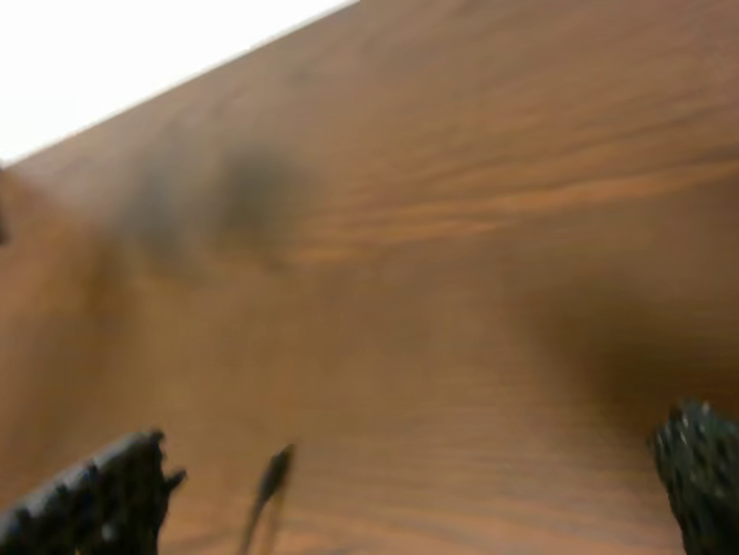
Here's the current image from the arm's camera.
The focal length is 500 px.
From the lens, the point at (391, 150) is about 38.0 cm away.
The distance from the camera to the point at (117, 427) comes out to 38.6 cm.
Of the point at (83, 338) and the point at (424, 409), the camera is farther from the point at (83, 338).
The distance from the camera to the point at (136, 307) is 45.2 cm.
The vector from the point at (299, 170) to the point at (391, 150) has a length of 9.0 cm.
The camera depth at the point at (99, 22) is 63.9 cm.
